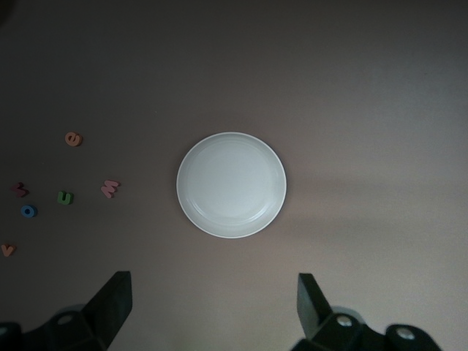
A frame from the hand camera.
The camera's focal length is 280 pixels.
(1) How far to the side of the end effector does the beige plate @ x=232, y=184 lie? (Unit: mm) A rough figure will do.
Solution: Right by 7 millimetres
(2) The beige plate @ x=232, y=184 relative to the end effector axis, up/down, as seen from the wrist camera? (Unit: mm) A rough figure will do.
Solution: Up by 2 millimetres
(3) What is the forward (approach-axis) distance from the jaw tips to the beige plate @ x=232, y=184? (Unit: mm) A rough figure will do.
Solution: 371 millimetres
